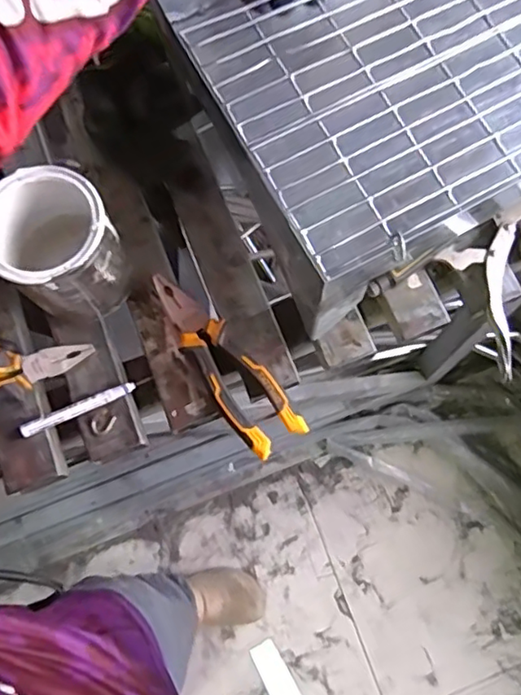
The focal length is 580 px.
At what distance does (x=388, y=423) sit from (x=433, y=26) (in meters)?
1.000

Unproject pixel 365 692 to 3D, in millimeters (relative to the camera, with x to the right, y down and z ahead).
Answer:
(223, 723, 1230)

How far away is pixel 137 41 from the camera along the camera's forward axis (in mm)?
614

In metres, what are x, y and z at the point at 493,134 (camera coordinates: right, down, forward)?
(0.173, -0.158, 0.422)

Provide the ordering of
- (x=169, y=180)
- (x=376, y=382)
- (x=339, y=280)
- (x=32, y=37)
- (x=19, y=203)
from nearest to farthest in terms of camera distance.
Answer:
(x=32, y=37), (x=339, y=280), (x=19, y=203), (x=169, y=180), (x=376, y=382)

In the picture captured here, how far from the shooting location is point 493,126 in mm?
423

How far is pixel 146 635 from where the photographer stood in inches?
21.11

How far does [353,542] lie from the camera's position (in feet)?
4.312

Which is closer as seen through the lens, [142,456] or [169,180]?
[169,180]

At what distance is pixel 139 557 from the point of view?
1325 mm

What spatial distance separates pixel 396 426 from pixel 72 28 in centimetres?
114.6

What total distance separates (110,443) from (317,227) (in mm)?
271

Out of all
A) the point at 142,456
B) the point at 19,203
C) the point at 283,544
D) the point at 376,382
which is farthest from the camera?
the point at 283,544

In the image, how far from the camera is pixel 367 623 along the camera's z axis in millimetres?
1261

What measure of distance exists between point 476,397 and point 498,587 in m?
0.421

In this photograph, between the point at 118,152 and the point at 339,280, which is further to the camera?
the point at 118,152

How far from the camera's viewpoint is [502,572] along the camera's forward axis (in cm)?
127.0

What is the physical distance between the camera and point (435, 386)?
1370mm

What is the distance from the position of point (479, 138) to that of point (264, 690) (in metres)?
1.205

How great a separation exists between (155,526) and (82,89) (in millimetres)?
987

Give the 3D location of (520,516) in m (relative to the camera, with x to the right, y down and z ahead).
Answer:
(0.577, 0.370, 1.269)

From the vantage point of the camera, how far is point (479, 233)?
55.1cm

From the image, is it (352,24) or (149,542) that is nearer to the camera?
(352,24)
